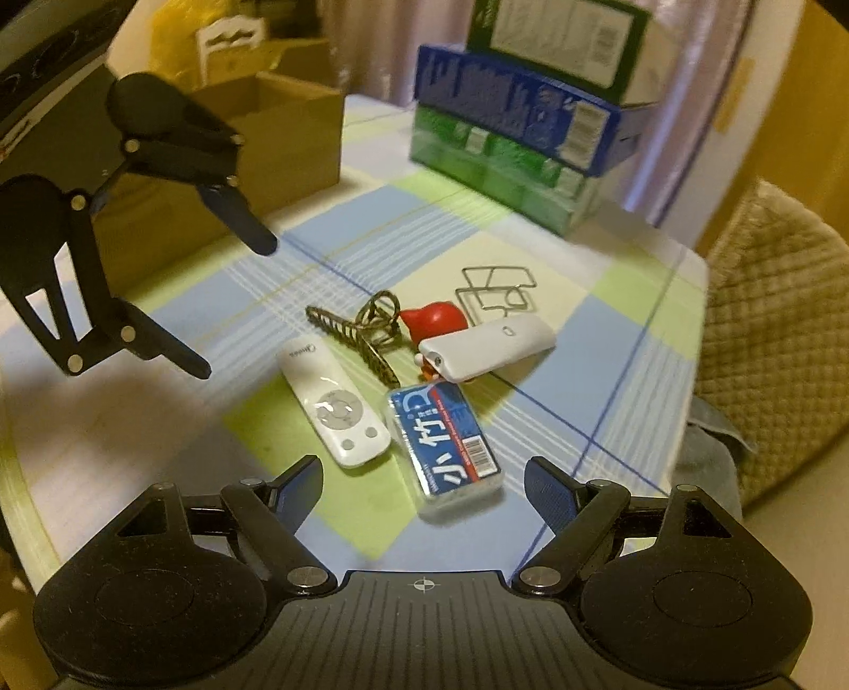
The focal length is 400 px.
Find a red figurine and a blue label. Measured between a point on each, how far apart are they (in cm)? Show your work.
Red figurine: pixel (432, 318), depth ~ 29.7 cm
Blue label: pixel (448, 446), depth ~ 24.1 cm
Offset across the image ~ 8.5 cm
Depth offset = 29.7 - 24.1 = 5.6 cm
Total distance = sqrt(offset across the image**2 + depth offset**2) = sqrt(8.5**2 + 5.6**2) = 10.2 cm
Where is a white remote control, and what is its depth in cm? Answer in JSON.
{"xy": [334, 395], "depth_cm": 27.1}
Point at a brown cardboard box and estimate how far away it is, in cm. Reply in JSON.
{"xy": [297, 132], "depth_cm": 37.1}
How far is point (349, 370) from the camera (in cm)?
30.4
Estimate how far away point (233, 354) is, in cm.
29.5
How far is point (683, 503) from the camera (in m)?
0.072
